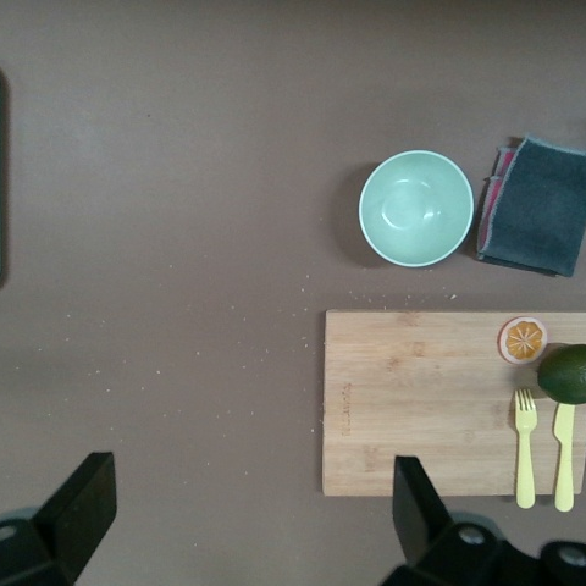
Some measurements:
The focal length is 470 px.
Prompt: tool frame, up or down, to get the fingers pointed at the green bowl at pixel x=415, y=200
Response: In the gripper's frame, pointing straight at the green bowl at pixel x=415, y=200 requires the gripper to move up.

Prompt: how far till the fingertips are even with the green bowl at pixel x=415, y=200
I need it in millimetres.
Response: Close to 376 mm.

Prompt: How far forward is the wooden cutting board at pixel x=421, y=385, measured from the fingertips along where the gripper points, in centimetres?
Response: 39.1 cm along the approach axis.

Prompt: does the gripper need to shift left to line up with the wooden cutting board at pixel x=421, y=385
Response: No

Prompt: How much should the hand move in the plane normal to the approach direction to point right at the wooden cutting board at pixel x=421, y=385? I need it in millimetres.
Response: It's 172 mm right and 94 mm down in the gripper's frame.

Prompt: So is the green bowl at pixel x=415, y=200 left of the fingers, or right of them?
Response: Hmm, right.

